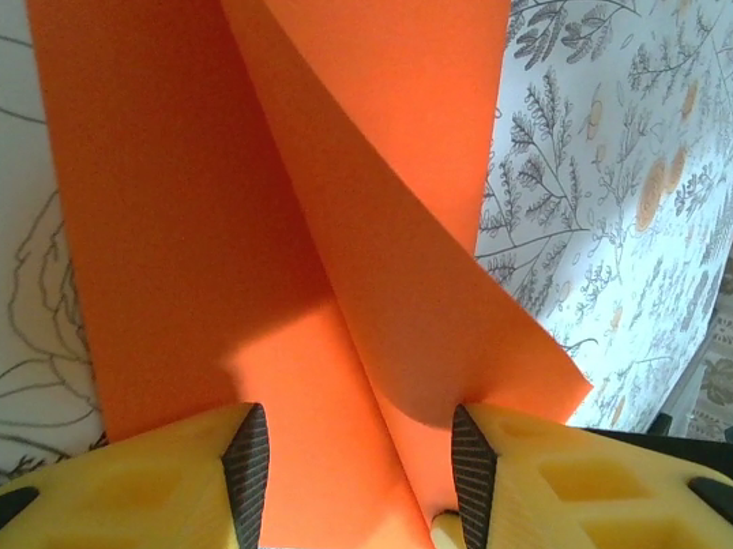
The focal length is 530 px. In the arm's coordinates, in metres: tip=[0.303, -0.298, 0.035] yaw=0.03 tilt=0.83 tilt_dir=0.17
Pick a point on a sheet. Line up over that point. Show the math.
Sheet: pixel (157, 177)
Going straight down, the gripper lands at: (297, 386)
Error right in the image: about -0.023 m
Error up in the image: about 0.047 m
Image right, in the arm's axes = (cos(yaw), sin(yaw)) = (cos(0.03), sin(0.03)) = (1.000, 0.030)
Image up, in the arm's axes = (-sin(yaw), cos(yaw)) = (-0.030, 1.000)
Move = error right * image right + error up * image up = -0.023 * (1.000, 0.030) + 0.047 * (-0.030, 1.000) = (-0.024, 0.046) m
Target = tip + move = (0.303, -0.298) + (-0.024, 0.046) = (0.279, -0.252) m
Distance to move = sqrt((-0.024)^2 + 0.046^2) = 0.052 m
Lined up to begin with (within 0.02 m)? 0.052 >= 0.02, so no
